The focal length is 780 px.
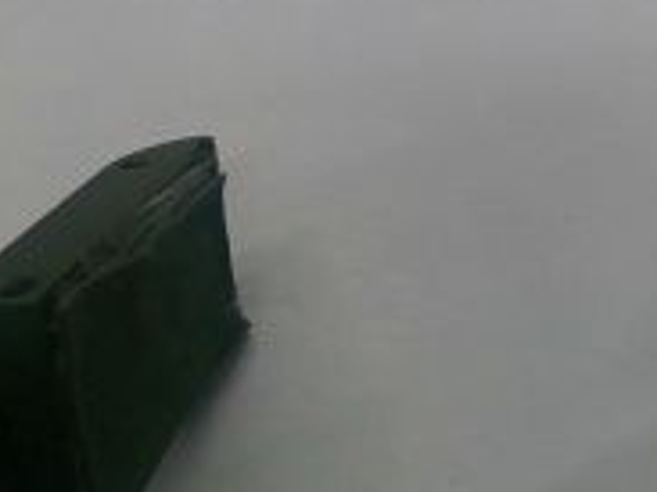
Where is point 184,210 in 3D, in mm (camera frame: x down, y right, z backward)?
(-4, -14, -84)

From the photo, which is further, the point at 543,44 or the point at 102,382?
the point at 543,44

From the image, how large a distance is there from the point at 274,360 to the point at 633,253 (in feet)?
0.166

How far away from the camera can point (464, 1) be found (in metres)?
0.133

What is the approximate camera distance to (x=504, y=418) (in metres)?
0.095

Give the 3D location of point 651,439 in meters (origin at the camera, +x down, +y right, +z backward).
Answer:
(0.024, 0.039, -0.091)

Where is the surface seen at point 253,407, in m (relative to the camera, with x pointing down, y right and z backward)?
(0.020, -0.009, -0.102)

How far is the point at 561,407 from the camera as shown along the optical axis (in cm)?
9.5

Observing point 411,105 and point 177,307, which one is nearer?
point 177,307

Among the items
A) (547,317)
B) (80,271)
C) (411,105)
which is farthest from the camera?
(411,105)

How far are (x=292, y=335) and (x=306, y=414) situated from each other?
0.43 inches

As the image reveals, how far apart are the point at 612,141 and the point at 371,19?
0.153ft

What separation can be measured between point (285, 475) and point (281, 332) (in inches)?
0.73

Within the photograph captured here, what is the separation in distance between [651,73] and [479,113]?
30mm

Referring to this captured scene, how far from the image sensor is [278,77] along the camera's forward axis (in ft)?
0.424

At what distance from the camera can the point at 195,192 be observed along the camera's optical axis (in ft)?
0.285

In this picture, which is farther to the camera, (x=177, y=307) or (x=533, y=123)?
(x=533, y=123)

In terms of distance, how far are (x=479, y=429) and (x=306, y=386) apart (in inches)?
0.88

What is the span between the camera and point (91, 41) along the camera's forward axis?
13.9 centimetres

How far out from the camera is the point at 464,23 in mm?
130

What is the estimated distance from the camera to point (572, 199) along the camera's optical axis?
10.9 centimetres

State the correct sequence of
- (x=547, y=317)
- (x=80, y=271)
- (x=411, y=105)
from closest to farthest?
(x=80, y=271), (x=547, y=317), (x=411, y=105)

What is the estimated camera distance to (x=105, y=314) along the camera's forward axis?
7.2 cm
